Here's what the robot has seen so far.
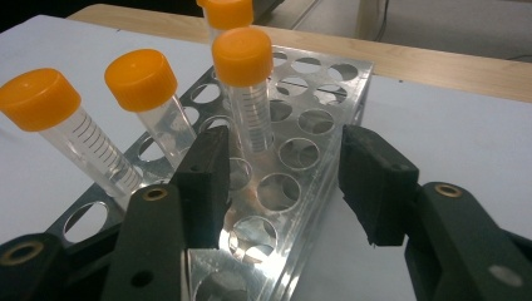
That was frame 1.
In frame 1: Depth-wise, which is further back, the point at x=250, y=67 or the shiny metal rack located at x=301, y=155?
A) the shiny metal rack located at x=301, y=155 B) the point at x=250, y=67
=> A
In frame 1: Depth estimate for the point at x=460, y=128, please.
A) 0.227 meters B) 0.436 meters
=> A
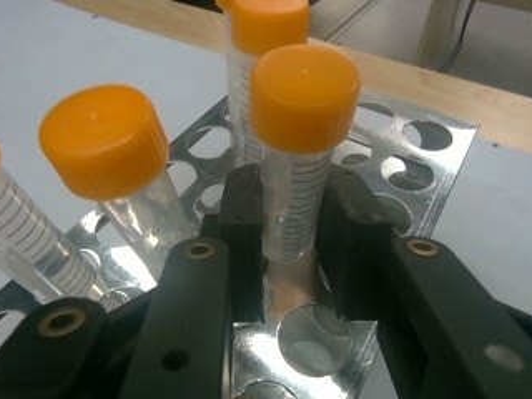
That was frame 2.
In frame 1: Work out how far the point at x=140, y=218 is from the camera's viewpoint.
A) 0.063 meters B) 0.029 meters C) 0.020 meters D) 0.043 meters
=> A
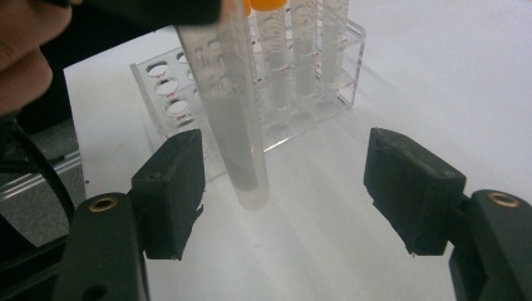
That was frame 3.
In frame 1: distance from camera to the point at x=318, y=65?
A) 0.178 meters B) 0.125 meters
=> A
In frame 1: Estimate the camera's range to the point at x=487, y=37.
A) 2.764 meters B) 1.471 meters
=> B
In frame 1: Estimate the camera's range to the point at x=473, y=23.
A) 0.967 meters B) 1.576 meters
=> B
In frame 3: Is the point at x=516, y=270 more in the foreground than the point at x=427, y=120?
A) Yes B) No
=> A
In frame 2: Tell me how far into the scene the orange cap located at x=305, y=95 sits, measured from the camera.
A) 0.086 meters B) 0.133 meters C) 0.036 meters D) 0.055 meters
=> D
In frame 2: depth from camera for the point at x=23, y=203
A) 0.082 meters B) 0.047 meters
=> A
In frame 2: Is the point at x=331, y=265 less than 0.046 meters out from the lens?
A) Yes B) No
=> B
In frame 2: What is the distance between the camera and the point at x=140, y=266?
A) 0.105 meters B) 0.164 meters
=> A
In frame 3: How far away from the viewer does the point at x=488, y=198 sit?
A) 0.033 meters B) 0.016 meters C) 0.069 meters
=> C
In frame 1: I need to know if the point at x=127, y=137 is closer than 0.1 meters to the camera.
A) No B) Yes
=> A
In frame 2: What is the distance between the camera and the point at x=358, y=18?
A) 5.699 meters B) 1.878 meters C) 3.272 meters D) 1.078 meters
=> B
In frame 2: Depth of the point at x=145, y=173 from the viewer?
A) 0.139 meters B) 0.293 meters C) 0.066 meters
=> C
